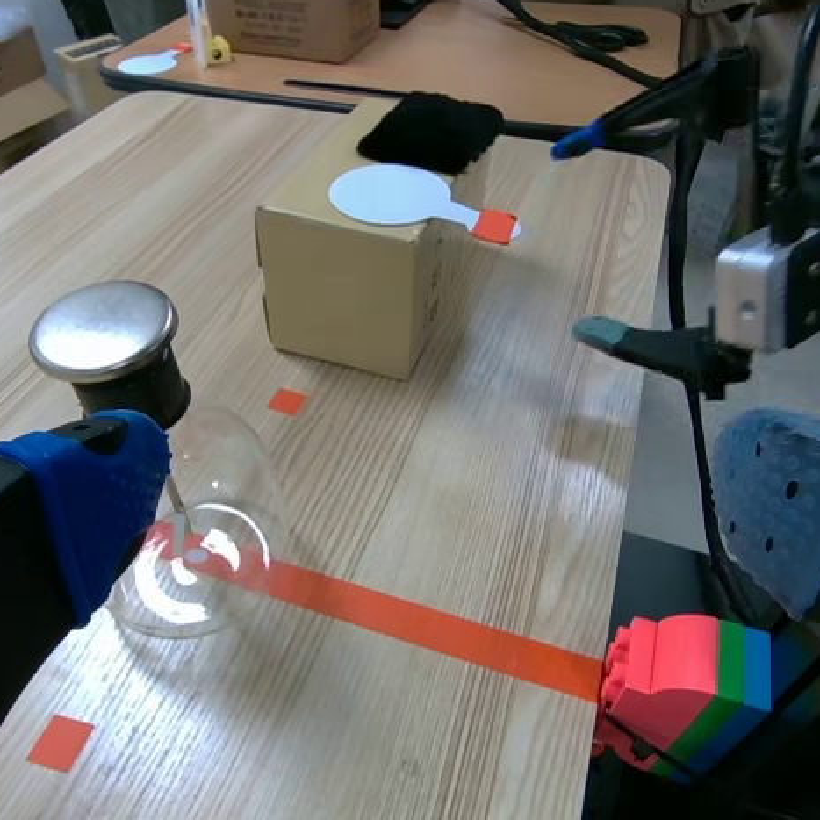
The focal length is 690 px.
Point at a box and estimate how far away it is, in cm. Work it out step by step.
Pixel: (297, 21)
Opposite edges: (212, 23), (379, 19)
Apparent size = √((379 − 212)² + (23 − 19)²) = 167 px
Real size ≈ 21.0 cm
Distance from the camera = focal length × real size / apparent size = 690 × 21.0 / 167 = 86.8 cm
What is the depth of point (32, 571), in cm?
8.5
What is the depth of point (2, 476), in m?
0.082
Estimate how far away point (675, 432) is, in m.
1.413
